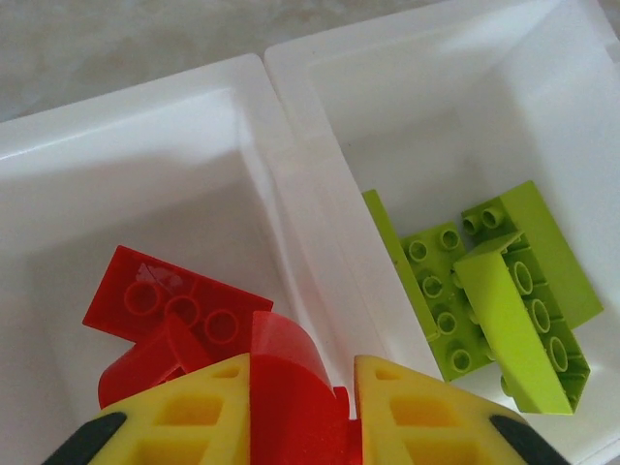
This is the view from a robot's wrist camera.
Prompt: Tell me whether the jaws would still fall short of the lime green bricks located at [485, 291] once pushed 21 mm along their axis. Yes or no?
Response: Yes

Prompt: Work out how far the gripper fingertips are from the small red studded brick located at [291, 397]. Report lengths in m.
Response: 0.023 m

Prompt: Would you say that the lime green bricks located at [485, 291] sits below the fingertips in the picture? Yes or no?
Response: No

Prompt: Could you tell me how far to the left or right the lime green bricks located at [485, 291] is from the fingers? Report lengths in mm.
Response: 67 mm right

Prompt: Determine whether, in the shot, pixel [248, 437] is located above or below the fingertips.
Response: Below

